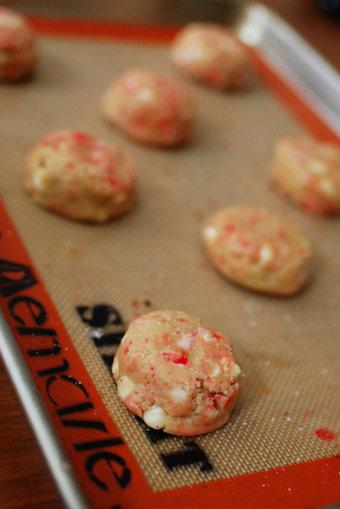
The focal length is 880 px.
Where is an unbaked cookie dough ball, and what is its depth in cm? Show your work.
Position in the image: (176, 374)
Edge pixels: (128, 329), (227, 420)
Size in the image = √((227 - 128)² + (420 - 329)²) = 134 px
Physical size ≈ 4.5 cm
Depth = focal length × physical size / size in the image = 880 × 4.5 / 134 = 29.6 cm
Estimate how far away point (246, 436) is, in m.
0.294
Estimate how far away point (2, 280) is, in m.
0.314
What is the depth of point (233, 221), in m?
0.370
